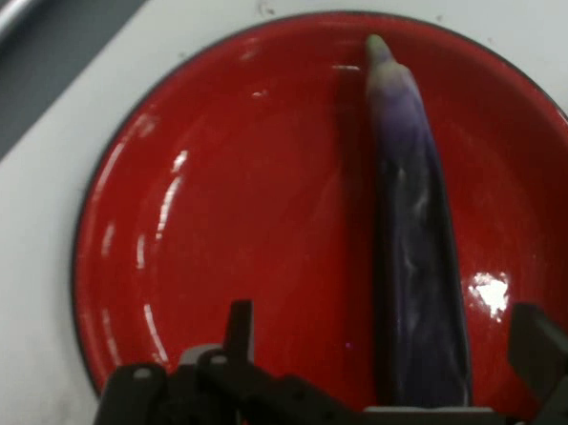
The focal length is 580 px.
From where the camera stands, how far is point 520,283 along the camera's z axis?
0.918 feet

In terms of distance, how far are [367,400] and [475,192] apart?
0.378ft

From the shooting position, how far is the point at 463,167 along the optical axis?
11.56 inches

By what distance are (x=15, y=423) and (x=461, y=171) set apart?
0.25 metres

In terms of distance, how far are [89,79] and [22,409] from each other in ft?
0.57

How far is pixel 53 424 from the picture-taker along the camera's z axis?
273mm

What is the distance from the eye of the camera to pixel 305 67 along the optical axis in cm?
29.8

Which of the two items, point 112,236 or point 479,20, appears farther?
point 479,20

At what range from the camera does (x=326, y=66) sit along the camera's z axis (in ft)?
0.98

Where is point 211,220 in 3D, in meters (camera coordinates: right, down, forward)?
(-0.037, 0.004, 0.291)

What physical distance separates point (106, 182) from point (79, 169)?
43mm

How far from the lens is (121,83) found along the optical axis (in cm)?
31.7

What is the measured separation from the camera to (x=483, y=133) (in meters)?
0.29

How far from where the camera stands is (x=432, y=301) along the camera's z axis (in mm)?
268

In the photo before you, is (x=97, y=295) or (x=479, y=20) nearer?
(x=97, y=295)

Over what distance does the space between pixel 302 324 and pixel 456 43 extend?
155mm

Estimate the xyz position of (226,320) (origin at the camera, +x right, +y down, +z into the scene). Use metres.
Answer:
(-0.028, 0.052, 0.279)

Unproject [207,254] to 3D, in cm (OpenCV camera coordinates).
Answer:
(-3.8, 2.1, 28.7)

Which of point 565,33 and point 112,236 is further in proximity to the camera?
point 565,33

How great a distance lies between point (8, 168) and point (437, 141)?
0.737 feet

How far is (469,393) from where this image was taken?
0.852ft
